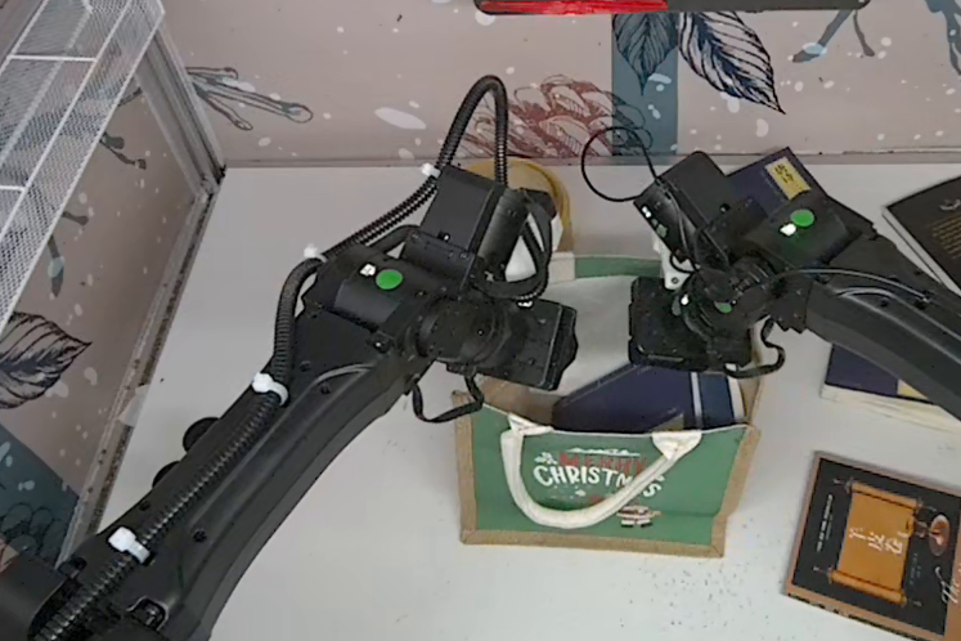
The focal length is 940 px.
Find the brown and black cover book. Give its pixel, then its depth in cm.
(903, 554), 87.9 cm
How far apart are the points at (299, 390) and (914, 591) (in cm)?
62.3
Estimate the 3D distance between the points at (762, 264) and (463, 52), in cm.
67.3
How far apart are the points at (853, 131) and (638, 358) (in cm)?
66.0
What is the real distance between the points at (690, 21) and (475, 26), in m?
0.260
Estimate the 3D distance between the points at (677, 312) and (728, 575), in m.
0.314
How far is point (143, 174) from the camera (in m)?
1.142
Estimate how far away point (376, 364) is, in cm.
52.0
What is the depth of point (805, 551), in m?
0.887
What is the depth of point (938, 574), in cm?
86.7
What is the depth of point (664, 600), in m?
0.869
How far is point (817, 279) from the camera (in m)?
0.572
